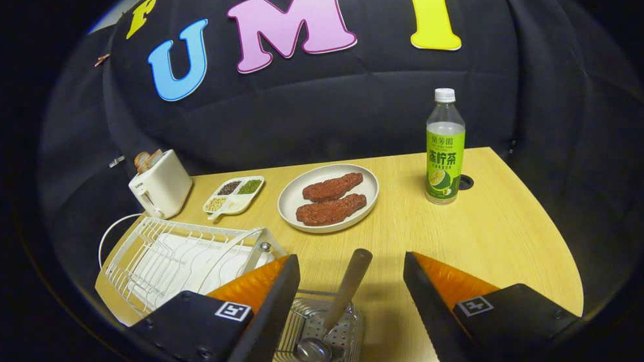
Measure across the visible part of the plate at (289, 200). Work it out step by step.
Real size ≈ 19.5 cm
Edges: (278, 211), (378, 186)
Size in pixels = √((378 − 278)² + (211 − 186)²) = 103 px
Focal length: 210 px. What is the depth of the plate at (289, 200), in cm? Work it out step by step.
Depth = focal length × real size / size in pixels = 210 × 19.5 / 103 = 39.8 cm
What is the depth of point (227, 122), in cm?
58.8
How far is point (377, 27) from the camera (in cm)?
43.7
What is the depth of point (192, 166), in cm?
68.2
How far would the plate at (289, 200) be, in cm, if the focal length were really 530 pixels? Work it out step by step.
Depth = focal length × real size / size in pixels = 530 × 19.5 / 103 = 100.3 cm
